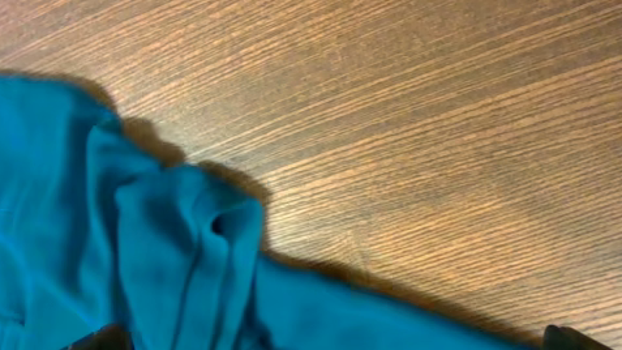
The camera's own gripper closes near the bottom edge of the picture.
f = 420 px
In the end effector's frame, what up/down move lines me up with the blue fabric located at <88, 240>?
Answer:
6.9 centimetres down
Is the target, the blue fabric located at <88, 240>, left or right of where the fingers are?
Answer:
left
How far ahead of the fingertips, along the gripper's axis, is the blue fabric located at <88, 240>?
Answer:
15.5 centimetres
